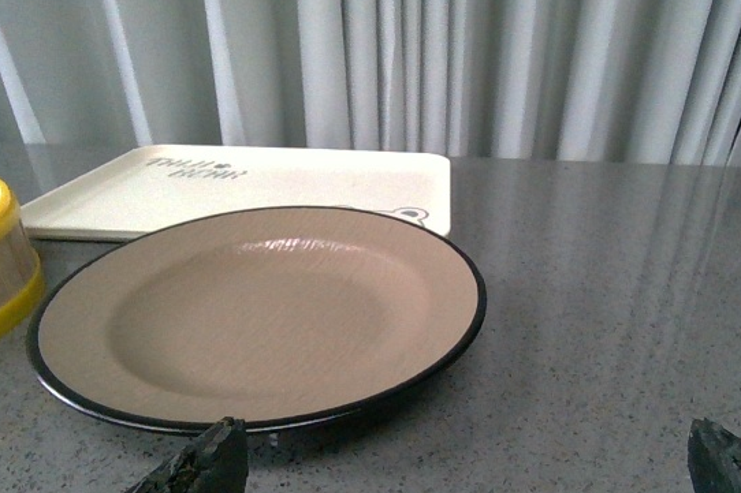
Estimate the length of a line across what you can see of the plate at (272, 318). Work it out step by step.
True span ≈ 21.0 cm
Opposite edges: (28, 337), (484, 304)
Span in pixels = √((484 − 28)² + (337 − 304)²) = 457 px
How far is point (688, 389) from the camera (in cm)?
29.6
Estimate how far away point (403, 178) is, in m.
0.615
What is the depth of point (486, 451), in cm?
25.2
